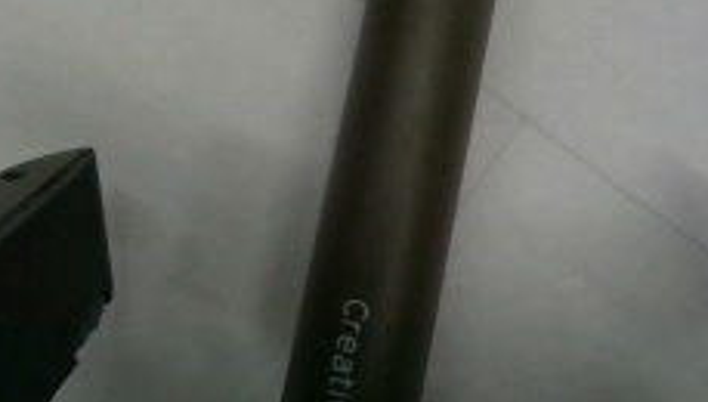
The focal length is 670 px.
The range from the camera to pixel [47, 224] is 3.0 inches.
From the viewpoint of this photo, pixel [372, 366] is 3.5 inches away.
The camera is separated from pixel [307, 7] by 4.3 inches.
The 3D distance between pixel [47, 224] and pixel [592, 162] comes to 3.1 inches.
The vector from pixel [307, 7] to pixel [474, 174] has a length of 1.5 inches.
Pixel [23, 153] lies at a distance from pixel [301, 199] of about 1.8 inches.
Pixel [474, 174] has a depth from the camera of 4.2 inches.
